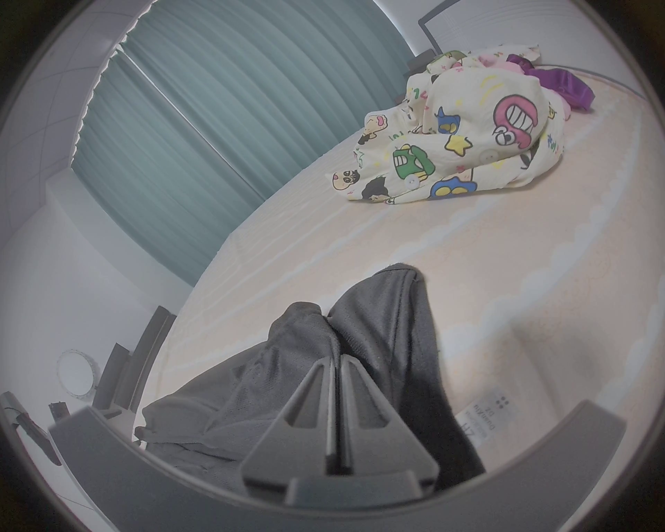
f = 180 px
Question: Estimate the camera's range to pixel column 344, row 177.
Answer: 24.4 centimetres

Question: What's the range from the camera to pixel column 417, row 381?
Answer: 7.3 centimetres

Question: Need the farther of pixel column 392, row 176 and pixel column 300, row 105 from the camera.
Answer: Pixel column 300, row 105

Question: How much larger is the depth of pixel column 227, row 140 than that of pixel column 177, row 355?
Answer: 75.5 centimetres

